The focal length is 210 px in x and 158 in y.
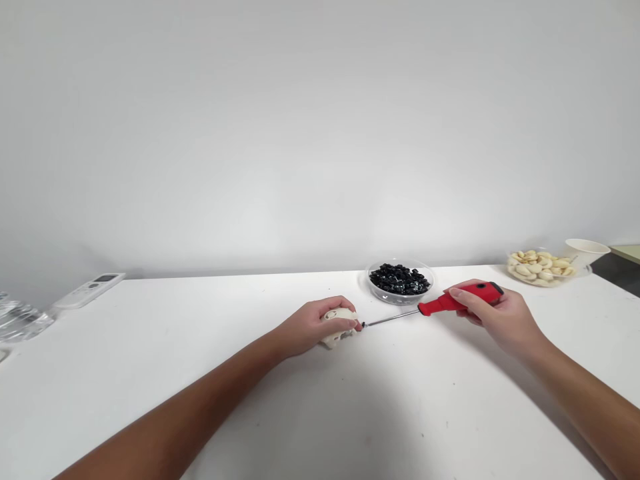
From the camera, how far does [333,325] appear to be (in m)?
0.29

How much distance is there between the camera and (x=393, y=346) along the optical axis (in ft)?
1.07

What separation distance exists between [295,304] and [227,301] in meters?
0.15

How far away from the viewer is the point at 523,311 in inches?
9.70

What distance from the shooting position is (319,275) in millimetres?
507

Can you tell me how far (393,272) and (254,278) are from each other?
0.33 metres

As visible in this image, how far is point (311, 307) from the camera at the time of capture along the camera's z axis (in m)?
0.34

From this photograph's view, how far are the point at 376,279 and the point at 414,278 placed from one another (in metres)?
0.08

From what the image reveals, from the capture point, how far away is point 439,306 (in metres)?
0.29

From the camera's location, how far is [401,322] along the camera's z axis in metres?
0.36

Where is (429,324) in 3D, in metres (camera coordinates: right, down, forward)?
(0.194, 0.198, 0.353)

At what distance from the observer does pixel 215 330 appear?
1.317 feet

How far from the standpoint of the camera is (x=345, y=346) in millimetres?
335

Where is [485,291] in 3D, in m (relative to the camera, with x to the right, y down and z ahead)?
(0.220, 0.092, 0.258)

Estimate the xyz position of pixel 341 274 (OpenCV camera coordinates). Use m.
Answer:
(0.054, 0.109, 0.500)
